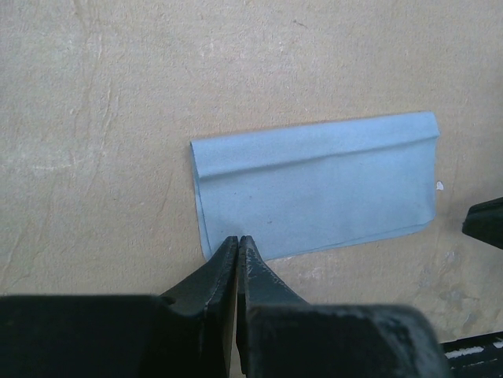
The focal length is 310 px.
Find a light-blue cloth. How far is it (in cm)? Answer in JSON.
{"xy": [310, 188], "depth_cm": 16.2}
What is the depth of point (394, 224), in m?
0.176
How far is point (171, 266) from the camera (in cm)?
14.7
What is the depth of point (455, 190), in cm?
18.6
